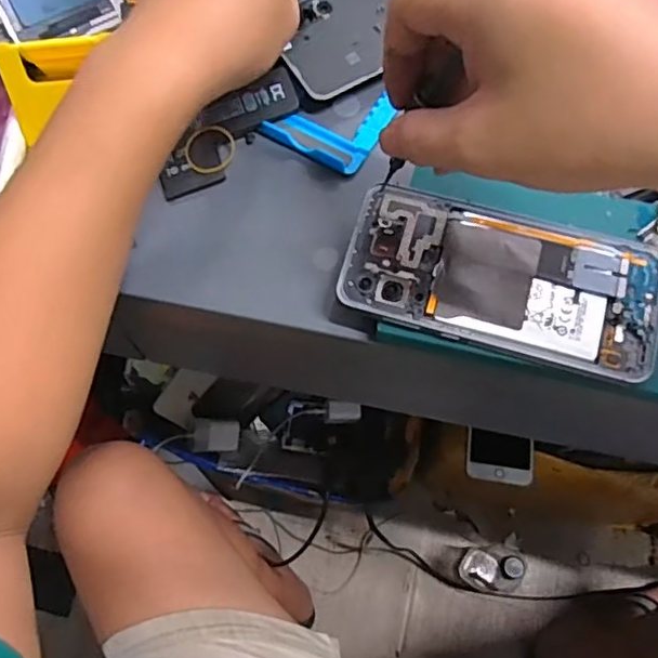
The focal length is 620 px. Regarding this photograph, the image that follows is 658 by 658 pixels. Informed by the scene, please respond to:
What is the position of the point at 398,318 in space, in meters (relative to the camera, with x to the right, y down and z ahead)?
(0.036, -0.005, 0.327)

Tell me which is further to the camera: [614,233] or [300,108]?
[300,108]

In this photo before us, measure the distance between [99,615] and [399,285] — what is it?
39.0 cm

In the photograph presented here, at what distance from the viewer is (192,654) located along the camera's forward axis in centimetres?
47.2

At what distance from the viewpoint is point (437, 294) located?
33.0 cm

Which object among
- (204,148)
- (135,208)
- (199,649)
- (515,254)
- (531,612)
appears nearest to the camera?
(135,208)

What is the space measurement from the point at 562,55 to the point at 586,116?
0.81 inches

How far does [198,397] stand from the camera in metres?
0.838

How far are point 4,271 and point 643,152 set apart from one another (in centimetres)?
24.5

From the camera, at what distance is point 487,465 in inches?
27.96

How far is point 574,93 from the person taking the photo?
21.3cm

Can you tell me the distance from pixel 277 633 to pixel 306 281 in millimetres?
334

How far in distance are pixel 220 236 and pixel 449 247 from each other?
13.4cm

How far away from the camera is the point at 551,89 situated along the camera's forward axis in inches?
8.48

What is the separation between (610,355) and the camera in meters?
0.323

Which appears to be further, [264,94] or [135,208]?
[264,94]

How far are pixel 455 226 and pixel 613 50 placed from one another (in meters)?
0.142

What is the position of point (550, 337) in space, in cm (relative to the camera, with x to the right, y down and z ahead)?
(11.1, 0.5, 32.2)

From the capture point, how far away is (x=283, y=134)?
385 millimetres

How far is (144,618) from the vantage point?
1.622ft

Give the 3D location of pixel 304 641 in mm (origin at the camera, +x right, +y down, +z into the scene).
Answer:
(-22, 277, 533)

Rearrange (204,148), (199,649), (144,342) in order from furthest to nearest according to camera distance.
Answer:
(144,342)
(199,649)
(204,148)

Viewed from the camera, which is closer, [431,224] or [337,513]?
[431,224]
